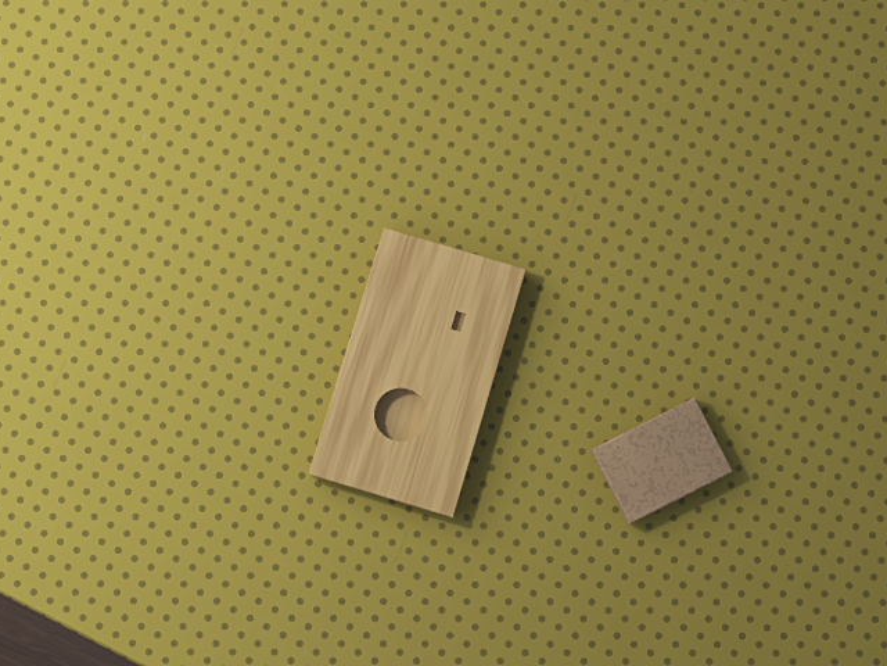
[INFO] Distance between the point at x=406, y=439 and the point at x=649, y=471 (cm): 15.0
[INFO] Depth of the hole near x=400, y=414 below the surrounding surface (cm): 1.0
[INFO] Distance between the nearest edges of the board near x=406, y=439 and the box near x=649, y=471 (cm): 7.0
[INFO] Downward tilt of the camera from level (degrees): 83
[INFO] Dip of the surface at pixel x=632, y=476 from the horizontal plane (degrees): 0
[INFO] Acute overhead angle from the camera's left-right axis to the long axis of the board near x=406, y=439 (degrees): 73
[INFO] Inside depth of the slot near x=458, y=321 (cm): 0.5
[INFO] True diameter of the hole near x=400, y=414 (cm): 3.3
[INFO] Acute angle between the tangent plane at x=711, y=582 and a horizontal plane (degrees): 0
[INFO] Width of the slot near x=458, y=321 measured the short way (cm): 0.6
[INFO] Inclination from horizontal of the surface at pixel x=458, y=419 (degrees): 0
